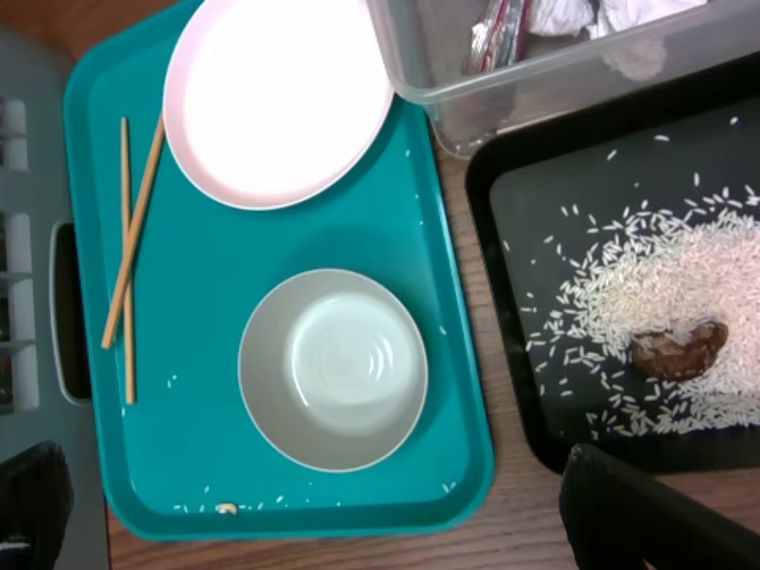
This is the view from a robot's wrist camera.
Operator: Please estimate the fingertips' distance from the black tray near (524, 285). (in cm) Round it. Digits only.
Robot: 25
